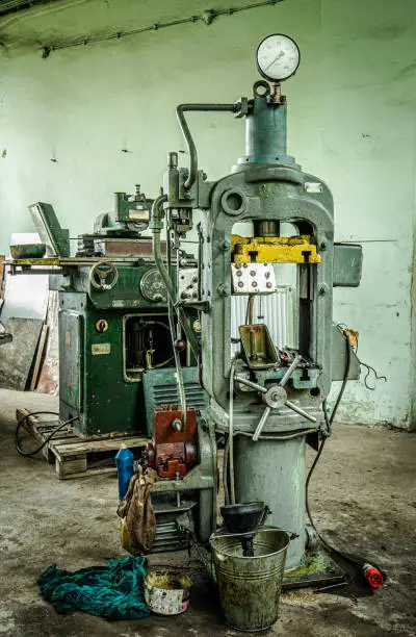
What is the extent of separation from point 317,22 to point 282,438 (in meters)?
3.45

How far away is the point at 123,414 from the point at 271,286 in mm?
1721

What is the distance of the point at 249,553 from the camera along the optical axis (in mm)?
2127

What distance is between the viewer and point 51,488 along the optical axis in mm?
3412

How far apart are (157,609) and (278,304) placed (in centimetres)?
298

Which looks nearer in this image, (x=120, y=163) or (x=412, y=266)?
(x=412, y=266)

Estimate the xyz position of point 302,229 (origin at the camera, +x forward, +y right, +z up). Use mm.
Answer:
(2512, 374, 353)

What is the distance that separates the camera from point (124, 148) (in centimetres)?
559

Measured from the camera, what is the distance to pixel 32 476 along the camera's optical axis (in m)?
3.60

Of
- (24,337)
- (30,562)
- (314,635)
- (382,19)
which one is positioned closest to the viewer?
(314,635)

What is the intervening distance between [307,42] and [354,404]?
267 centimetres

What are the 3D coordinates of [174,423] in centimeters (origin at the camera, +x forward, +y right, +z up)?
(238, -13, -39)

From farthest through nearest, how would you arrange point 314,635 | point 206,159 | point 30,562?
point 206,159
point 30,562
point 314,635

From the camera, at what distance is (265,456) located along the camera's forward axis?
7.68 feet

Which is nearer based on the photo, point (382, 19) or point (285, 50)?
point (285, 50)

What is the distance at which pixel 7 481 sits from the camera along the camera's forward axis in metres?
3.53

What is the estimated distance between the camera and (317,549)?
255cm

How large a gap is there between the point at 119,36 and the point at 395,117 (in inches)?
102

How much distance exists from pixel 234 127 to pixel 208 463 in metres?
3.36

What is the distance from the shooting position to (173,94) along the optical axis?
17.2 ft

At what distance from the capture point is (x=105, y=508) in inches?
124

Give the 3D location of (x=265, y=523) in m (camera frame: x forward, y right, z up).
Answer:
(2.36, 0.22, -0.76)
